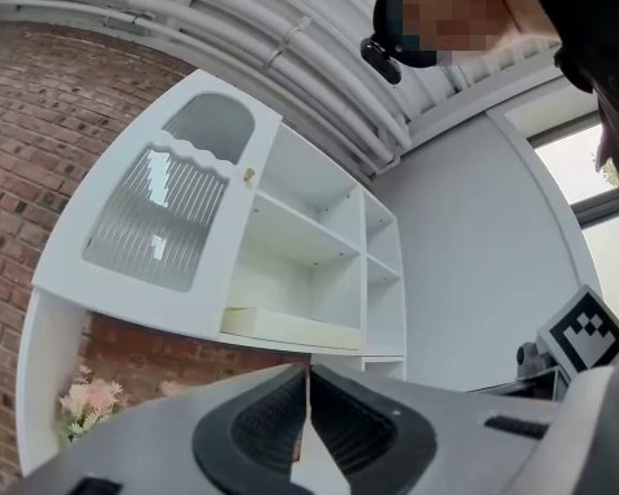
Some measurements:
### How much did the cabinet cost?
I can't tell from the photo.

### what is distance between the spot at pixel (175, 106) and the spot at pixel (141, 306)
Use m. Return JSON.
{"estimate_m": 0.433}

### Quick one: depth of the cream slab at pixel (291, 326) in m? Return JSON.
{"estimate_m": 0.375}

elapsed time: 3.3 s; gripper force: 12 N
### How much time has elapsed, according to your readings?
According to my readings, 3.3 s have elapsed.

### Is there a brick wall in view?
Yes, there is.

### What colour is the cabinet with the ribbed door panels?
The cabinet is white.

